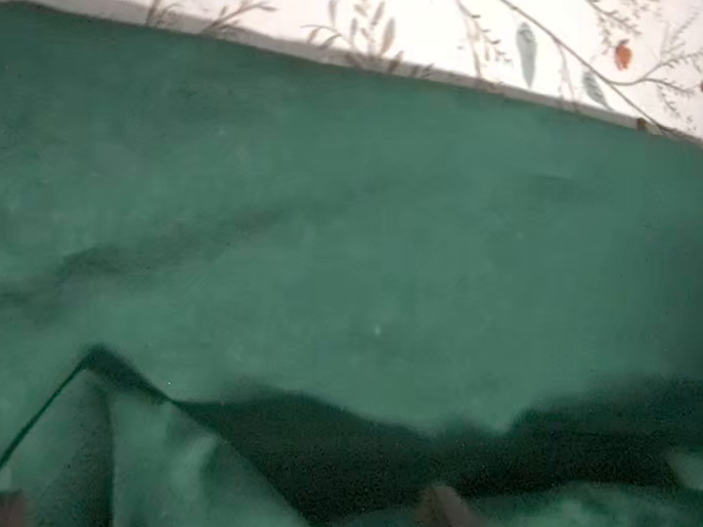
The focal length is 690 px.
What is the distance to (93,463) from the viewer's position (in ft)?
0.62

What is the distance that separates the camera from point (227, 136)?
195 mm

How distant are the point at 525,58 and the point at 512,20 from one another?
0.60 inches

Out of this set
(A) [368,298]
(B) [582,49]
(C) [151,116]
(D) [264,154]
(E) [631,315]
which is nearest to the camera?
(C) [151,116]

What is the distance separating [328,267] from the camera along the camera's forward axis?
0.23 meters

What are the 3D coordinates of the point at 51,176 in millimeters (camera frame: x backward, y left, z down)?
(-167, 78, -21)

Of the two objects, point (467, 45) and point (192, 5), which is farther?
point (467, 45)

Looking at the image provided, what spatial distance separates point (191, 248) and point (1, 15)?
0.08 metres

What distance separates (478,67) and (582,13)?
5.6 cm

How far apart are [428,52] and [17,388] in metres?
0.16

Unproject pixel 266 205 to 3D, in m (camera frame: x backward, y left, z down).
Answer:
(-0.210, 0.027, -0.017)

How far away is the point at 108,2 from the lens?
0.17 m

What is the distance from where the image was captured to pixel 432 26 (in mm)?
234

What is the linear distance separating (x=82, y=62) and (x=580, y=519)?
225 millimetres

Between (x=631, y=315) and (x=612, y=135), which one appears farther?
(x=631, y=315)

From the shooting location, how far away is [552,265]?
29.1cm

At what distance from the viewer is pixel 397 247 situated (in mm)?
244

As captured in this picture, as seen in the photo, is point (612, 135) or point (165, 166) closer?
point (165, 166)

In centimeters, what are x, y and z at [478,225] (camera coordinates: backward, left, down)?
(-26.3, -4.3, -1.5)

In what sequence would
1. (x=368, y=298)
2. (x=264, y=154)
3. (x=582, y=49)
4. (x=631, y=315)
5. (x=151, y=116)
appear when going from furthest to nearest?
(x=631, y=315)
(x=582, y=49)
(x=368, y=298)
(x=264, y=154)
(x=151, y=116)

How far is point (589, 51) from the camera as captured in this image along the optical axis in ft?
0.93

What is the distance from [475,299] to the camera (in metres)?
0.27

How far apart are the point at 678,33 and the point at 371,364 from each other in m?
0.19
